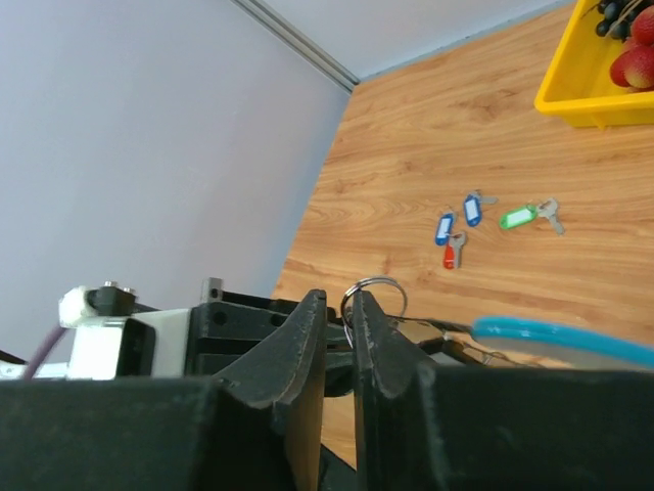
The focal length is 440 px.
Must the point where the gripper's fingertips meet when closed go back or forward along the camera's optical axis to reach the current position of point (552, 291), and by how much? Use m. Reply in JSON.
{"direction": "forward", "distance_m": 0.316}

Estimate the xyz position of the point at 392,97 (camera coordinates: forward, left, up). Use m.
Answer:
(0.876, -0.133, 0.297)

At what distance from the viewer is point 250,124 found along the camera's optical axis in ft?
3.094

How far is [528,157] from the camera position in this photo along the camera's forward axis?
0.559m

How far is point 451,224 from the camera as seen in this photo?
2.018ft

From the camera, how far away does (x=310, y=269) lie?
86.4 centimetres

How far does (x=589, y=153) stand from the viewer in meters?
0.493

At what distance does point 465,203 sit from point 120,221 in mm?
613

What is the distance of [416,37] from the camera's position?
826mm

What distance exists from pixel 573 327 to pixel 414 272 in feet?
0.812

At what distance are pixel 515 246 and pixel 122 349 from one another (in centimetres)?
45.1

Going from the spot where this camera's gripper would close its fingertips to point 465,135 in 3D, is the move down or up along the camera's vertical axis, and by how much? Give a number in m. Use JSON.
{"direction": "up", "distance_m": 0.186}

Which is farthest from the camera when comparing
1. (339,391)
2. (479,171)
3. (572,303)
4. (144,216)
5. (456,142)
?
(144,216)

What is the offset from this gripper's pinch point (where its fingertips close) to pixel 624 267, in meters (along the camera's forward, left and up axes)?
(0.268, -0.293, -0.004)

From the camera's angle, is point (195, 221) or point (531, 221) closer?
point (531, 221)

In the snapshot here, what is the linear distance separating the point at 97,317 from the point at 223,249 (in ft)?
2.311

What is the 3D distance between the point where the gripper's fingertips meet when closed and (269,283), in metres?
0.847

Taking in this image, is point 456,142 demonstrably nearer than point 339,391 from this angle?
No

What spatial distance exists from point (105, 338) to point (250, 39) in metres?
0.860

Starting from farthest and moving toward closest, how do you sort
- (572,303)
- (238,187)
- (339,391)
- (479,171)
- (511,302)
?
(238,187) > (479,171) > (511,302) > (572,303) > (339,391)

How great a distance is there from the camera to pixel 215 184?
0.908 m

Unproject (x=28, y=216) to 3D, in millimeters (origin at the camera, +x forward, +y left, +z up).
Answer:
(742, 500, 49)

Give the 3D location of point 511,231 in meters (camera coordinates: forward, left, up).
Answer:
(0.535, -0.229, 0.017)

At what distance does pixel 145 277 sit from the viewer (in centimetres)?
84.6

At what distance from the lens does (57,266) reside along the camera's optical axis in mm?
769

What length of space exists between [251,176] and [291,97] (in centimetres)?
20.7

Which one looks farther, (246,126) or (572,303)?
(246,126)
